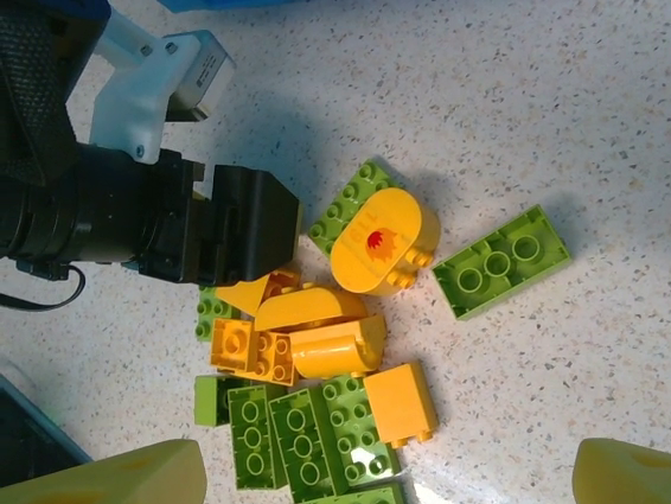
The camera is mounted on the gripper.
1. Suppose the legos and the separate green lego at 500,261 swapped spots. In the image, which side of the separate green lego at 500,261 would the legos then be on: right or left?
right
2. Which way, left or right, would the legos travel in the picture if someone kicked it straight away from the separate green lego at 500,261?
left
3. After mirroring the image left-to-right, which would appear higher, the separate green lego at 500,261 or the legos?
the separate green lego
